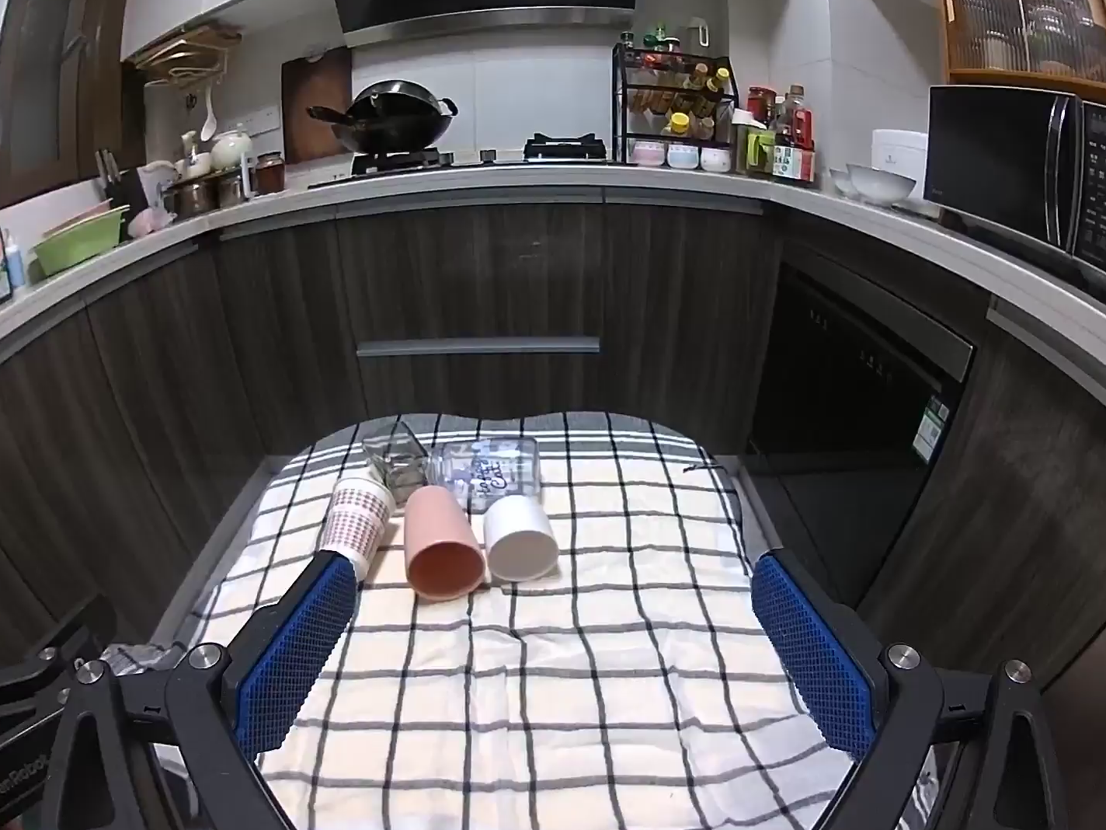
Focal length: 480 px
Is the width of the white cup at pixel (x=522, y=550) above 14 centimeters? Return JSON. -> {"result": false}
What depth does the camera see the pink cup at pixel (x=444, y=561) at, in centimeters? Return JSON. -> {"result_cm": 44}
